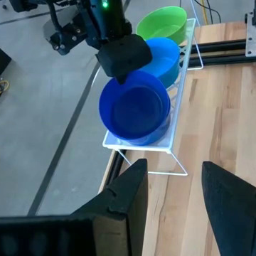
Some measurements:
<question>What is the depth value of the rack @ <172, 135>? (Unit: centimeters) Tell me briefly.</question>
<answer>Maybe 39.4 cm.</answer>
